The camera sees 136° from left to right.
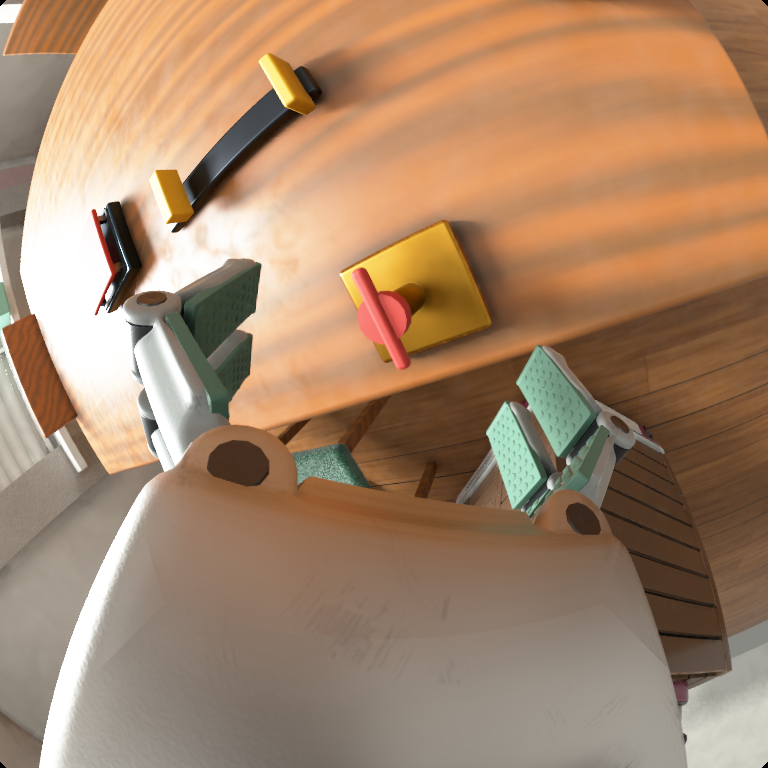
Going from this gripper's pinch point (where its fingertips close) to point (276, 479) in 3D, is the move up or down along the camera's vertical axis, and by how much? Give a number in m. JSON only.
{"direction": "down", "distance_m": 0.023}

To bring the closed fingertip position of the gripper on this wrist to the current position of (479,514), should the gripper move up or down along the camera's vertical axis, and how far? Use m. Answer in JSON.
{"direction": "down", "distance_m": 0.031}

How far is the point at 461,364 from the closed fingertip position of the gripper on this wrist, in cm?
13.3

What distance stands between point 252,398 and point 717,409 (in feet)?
4.616

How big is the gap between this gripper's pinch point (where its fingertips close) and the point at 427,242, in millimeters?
111

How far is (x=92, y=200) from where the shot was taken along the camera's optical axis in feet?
1.048

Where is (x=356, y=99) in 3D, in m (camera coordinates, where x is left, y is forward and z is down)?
(0.021, 0.177, -0.213)

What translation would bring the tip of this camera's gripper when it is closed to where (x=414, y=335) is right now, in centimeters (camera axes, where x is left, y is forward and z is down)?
(-2.0, 10.3, -2.4)

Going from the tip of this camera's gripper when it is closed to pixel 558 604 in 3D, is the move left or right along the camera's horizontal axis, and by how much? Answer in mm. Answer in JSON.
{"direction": "right", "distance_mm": 20}

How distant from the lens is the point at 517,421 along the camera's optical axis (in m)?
0.127

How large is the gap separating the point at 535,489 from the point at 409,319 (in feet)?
0.348

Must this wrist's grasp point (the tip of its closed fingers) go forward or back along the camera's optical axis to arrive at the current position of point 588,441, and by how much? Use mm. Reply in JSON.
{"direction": "back", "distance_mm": 52}

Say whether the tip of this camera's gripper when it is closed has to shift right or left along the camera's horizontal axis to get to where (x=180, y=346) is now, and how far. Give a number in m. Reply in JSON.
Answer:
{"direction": "left", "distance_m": 0.042}

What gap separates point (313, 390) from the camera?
0.313m

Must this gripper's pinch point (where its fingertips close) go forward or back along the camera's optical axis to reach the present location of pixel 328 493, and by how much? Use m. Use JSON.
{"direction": "back", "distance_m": 0.086}

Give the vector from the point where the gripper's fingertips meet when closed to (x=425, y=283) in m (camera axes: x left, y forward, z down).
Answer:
(-0.026, 0.083, -0.058)

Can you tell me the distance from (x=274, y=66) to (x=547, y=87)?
0.193m

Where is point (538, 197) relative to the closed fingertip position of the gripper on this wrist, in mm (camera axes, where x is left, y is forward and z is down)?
(-100, 45, -113)

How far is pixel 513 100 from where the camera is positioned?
0.478 feet

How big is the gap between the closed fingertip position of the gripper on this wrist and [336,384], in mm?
177
